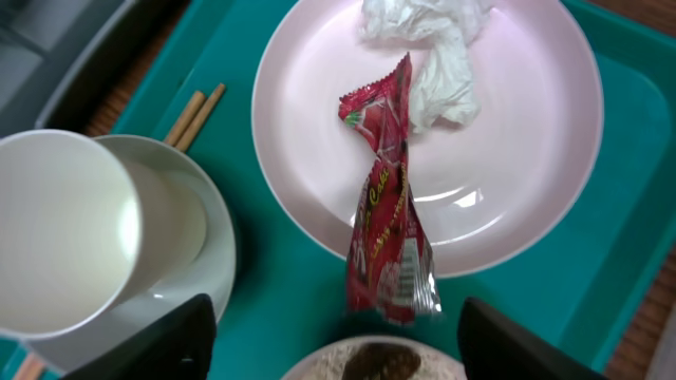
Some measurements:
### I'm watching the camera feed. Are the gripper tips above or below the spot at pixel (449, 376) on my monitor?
above

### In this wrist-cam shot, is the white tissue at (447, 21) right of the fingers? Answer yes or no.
yes

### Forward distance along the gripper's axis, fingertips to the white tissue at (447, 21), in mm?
roughly 144 millimetres

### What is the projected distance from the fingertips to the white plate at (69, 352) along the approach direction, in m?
roughly 0.045 metres

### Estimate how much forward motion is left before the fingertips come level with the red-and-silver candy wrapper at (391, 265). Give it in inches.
roughly 1.9 inches

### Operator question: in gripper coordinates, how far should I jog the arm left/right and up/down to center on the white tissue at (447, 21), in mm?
right: 63 millimetres, then up: 77 millimetres

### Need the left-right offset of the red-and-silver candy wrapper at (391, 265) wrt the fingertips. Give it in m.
right: 0.024 metres

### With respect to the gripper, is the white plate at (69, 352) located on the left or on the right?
left

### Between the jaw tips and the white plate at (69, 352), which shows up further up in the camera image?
the jaw tips

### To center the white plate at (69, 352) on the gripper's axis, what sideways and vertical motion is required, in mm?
left: 130 millimetres, then down: 71 millimetres

